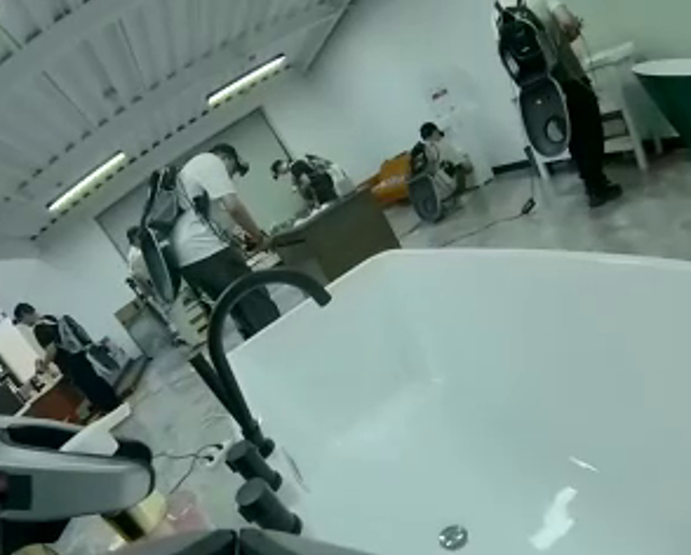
Estimate how far the spot at [74, 210] lies from the spot at [66, 400] in the physical scene. [metres] Just the number.

2.74

Estimate how far the spot at [186, 391] lies from the spot at [10, 431] in the physical scene. [metres] Just the number.

2.88

Estimate how far the spot at [186, 142] lies from the spot at [325, 408] in the physical scene. [metres] Just the number.

4.70

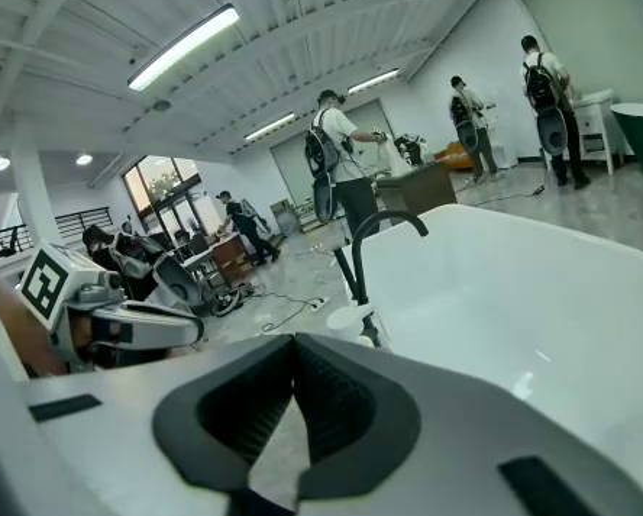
Estimate how far the spot at [228, 63] lies from the spot at [442, 45] in the physical scene. [metres] Just the number.

4.17

Estimate how far the spot at [267, 164] lies from the spot at [265, 109] in the physical scene. [metres] Just the number.

1.17

Estimate how far the spot at [290, 296] lies from the spot at [274, 139] in the physical scene. [metres] Just the number.

3.57

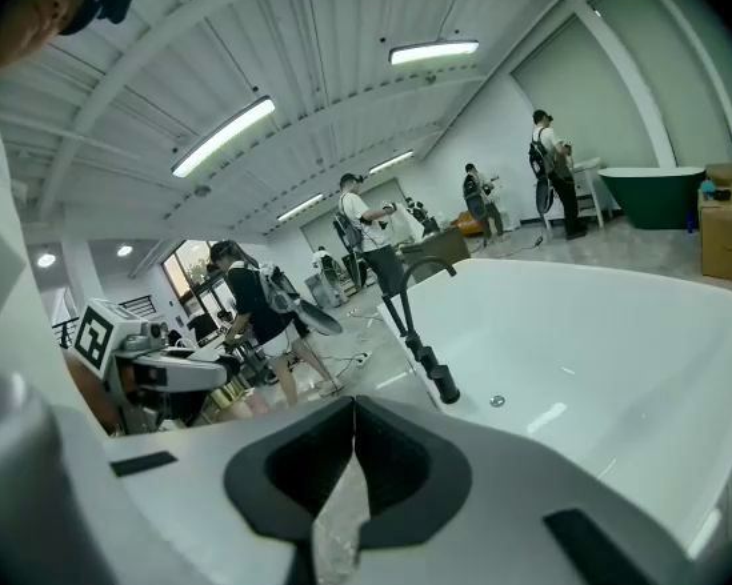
Estimate how far the spot at [311, 391] lies from the spot at [366, 312] in the physical scene. [metres] Just the number.

1.68

Estimate how far the spot at [224, 180] lies from the spot at [522, 245] in the physical scene. [metres] Just the number.

4.35

Estimate how far the spot at [538, 235] lies from the spot at [452, 163] in the physical scene. [metres] Just the number.

3.03

